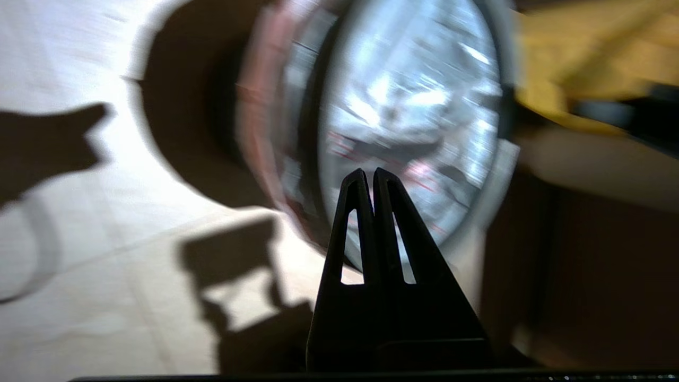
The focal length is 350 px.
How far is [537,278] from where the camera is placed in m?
1.234

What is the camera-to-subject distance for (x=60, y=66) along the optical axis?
35.9cm

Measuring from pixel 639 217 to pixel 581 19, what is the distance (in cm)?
60.0

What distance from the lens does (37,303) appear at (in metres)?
0.392

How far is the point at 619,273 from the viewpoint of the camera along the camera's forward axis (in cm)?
99.6

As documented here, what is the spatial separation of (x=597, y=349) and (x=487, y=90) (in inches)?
46.32

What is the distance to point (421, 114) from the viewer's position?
35.0 centimetres

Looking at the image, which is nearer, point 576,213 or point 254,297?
point 254,297

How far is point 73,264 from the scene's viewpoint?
40.2 centimetres

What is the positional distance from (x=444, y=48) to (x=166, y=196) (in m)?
0.367

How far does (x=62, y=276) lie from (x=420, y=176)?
42.2 cm

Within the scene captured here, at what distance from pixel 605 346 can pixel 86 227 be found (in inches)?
54.66

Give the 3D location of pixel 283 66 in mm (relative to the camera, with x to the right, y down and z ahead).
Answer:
(-34, -77, 207)

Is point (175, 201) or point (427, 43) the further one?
point (175, 201)

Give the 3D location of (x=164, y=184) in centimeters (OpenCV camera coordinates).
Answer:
(-22.1, -1.3, 43.6)

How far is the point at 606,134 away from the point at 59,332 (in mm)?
960

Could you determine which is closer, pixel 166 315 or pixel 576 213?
pixel 166 315

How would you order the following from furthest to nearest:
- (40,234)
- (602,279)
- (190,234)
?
(602,279) > (190,234) > (40,234)

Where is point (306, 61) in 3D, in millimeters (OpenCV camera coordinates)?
(-20, -81, 209)

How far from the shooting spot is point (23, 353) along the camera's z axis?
1.302 feet

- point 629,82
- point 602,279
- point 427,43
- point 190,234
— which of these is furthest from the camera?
point 602,279

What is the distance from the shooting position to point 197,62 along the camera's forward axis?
1.408 feet

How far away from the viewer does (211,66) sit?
0.439 metres
